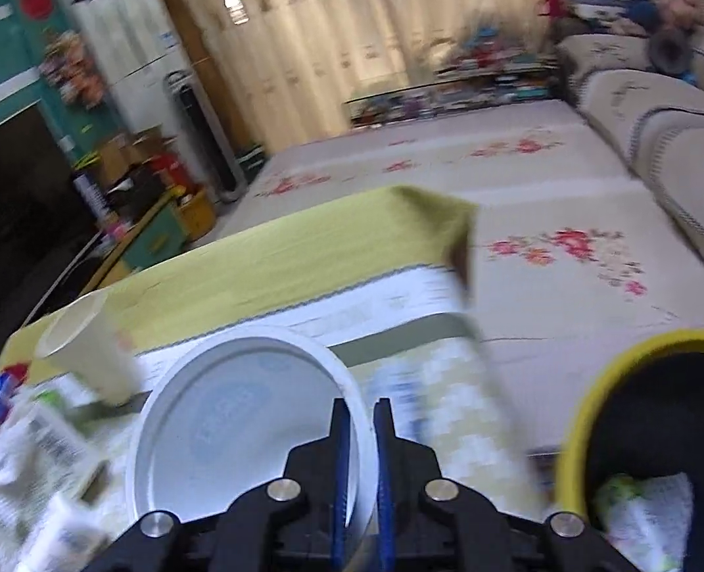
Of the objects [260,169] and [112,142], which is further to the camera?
[260,169]

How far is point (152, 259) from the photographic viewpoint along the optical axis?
191.9cm

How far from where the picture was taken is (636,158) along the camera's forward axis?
3.579ft

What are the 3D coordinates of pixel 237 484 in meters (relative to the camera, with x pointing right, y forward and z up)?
(-0.045, 0.139, -0.076)

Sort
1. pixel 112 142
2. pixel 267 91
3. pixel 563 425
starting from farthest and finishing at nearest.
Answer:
pixel 267 91 > pixel 112 142 > pixel 563 425

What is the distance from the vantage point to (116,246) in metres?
1.68

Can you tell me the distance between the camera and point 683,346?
229mm

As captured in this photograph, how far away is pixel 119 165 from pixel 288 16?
1438mm

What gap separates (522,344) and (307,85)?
237.9cm

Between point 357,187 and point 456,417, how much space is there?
1565 millimetres

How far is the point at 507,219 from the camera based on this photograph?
1.20 metres

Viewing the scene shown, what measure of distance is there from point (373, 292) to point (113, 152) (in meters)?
2.14

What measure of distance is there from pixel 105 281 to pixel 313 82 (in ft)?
6.09

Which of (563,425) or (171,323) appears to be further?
(563,425)

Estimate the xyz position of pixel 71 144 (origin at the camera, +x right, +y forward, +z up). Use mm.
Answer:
(-1643, 1852, 858)

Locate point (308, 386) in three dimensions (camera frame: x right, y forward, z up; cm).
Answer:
(-1.5, 13.5, -3.4)

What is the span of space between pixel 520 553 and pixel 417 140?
6.729 feet

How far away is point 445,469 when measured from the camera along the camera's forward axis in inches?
7.39

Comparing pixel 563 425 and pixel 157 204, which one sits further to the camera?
pixel 157 204

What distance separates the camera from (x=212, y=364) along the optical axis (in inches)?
5.48

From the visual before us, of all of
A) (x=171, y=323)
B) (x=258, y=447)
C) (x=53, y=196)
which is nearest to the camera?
(x=258, y=447)

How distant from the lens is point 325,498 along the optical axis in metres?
0.07

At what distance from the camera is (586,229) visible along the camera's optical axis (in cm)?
105.2
